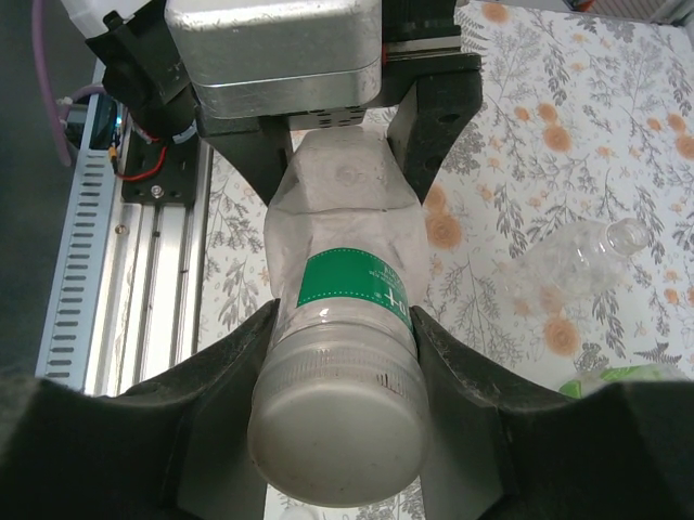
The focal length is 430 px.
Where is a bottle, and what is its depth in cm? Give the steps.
Position in the image: (579, 262)
Opposite edges: (563, 227), (592, 295)
Span in the image = √((592 − 563)² + (295 − 227)²) = 74 px
True span ≈ 6.5 cm
Depth = focal length × true span / span in the image = 430 × 6.5 / 74 = 37.8 cm
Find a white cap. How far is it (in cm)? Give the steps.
Position in the image: (338, 428)
Opposite edges: (252, 402), (427, 428)
Span in the image = √((427 − 252)² + (428 − 402)²) = 177 px
True span ≈ 3.8 cm
Depth = focal length × true span / span in the image = 430 × 3.8 / 177 = 9.2 cm
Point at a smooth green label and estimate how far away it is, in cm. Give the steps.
Position in the image: (338, 273)
Opposite edges: (305, 273), (405, 292)
Span in the image = √((405 − 305)² + (292 − 273)²) = 102 px
True span ≈ 3.0 cm
Depth = focal length × true span / span in the image = 430 × 3.0 / 102 = 12.6 cm
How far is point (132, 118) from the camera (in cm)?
41.9
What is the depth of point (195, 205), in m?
0.443
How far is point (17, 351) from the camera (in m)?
0.371
